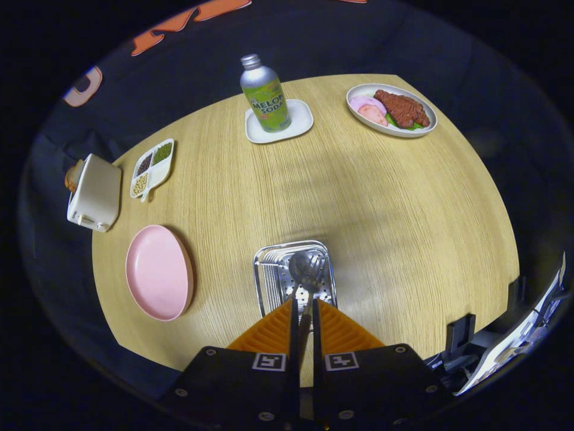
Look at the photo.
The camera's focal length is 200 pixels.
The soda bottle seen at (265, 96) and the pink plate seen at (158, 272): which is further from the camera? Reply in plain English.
The pink plate is the farther one.
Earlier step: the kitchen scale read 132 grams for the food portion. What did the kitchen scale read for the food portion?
The scale read 132 grams.
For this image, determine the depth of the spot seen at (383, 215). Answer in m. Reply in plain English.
Approximately 0.262 meters.
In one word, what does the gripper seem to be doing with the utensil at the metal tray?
Grasping
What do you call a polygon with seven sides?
A heptagon
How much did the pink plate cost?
Can't tell from the photo
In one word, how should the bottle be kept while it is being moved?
Upright
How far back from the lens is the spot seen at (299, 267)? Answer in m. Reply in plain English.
That's 0.249 meters.
